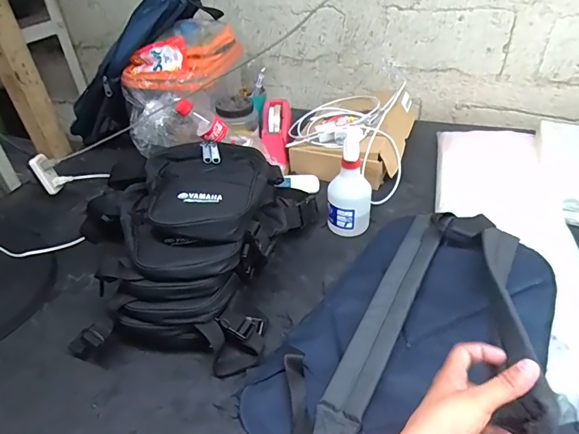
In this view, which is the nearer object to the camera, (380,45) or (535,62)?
(535,62)

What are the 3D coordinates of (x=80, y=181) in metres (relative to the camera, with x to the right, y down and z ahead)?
(-0.448, -0.076, 0.893)

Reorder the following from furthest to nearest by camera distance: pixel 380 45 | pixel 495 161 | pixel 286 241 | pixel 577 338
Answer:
pixel 380 45 > pixel 495 161 > pixel 286 241 > pixel 577 338

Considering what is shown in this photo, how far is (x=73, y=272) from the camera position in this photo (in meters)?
0.72

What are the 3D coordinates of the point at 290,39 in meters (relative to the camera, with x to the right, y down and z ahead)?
(0.004, -0.502, 1.177)

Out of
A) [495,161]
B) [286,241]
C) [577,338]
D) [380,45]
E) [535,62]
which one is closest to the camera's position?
[577,338]

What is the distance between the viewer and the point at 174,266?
52.7 centimetres

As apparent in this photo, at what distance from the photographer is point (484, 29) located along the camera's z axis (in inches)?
39.60

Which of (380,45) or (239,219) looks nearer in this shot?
(239,219)

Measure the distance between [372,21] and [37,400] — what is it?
1082mm

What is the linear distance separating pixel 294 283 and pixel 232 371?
0.19 metres

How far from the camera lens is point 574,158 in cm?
84.9

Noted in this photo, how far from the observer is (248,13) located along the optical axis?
3.932 ft

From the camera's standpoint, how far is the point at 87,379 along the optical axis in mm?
558

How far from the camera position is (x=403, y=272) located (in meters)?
0.60

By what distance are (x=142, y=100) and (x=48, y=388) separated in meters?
0.60

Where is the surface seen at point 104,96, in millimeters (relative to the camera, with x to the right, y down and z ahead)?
(-422, -275, 953)

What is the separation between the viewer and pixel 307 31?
116.2cm

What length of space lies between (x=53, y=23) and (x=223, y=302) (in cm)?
126.9

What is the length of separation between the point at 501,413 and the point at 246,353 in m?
0.33

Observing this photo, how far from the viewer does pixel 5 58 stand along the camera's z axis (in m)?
1.04

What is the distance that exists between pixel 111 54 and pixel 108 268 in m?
0.57

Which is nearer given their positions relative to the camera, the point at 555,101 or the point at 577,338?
the point at 577,338
